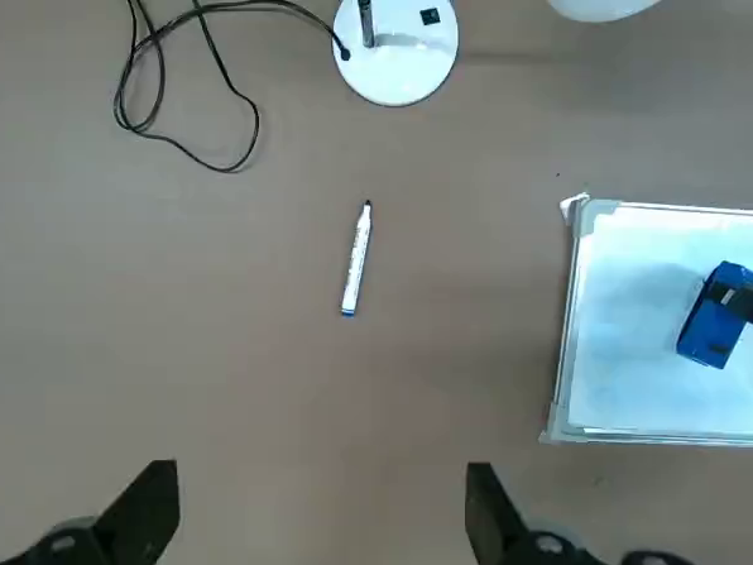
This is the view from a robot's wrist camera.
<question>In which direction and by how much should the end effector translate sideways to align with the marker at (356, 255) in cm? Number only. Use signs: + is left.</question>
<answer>-0.8</answer>
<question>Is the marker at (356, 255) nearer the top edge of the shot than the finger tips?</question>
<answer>yes</answer>
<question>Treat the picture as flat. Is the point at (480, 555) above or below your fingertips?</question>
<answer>below</answer>
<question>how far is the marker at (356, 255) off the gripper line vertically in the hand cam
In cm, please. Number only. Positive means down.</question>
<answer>-6.0</answer>
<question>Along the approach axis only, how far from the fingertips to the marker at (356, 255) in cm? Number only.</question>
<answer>42.8</answer>
